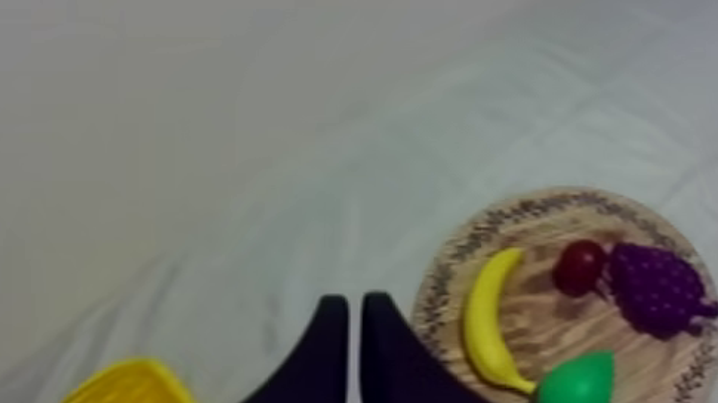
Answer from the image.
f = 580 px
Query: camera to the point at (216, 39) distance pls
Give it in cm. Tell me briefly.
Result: It's about 60.7 cm away.
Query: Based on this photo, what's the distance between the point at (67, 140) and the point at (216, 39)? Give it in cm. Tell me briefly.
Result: Looks like 20.0 cm.
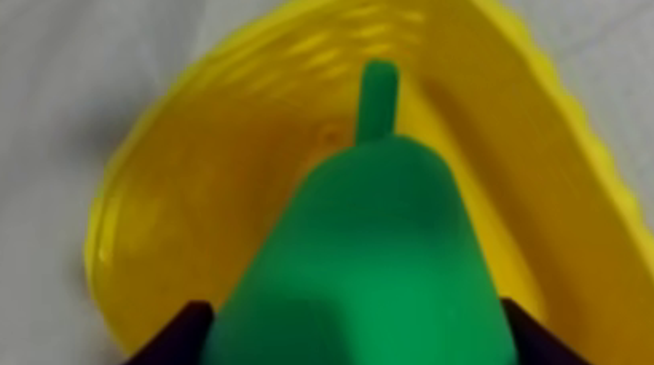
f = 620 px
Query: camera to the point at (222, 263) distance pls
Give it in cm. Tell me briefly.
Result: It's about 30.9 cm away.
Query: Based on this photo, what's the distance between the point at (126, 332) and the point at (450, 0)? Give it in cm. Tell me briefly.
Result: Looks like 18.1 cm.
